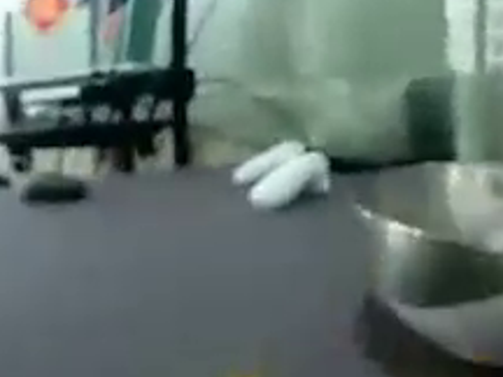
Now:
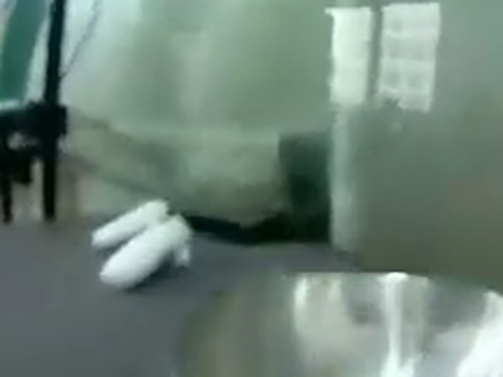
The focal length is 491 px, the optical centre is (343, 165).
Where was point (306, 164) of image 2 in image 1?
[430, 113]
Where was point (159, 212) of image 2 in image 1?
[296, 149]
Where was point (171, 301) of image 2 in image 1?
[316, 215]
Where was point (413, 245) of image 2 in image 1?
out of view
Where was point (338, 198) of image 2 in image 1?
[462, 145]
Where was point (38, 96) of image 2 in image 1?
[165, 64]
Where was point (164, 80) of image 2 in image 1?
[284, 45]
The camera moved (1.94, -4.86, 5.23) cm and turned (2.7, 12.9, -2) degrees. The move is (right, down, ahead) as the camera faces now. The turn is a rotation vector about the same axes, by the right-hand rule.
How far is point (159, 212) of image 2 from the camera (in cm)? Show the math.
Same point in image 1: (296, 149)
Lens distortion: too large to triangulate
Depth ~ 60.3 cm
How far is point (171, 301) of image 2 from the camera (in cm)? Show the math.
Same point in image 1: (316, 215)
Lens distortion: too large to triangulate
Depth ~ 44.2 cm
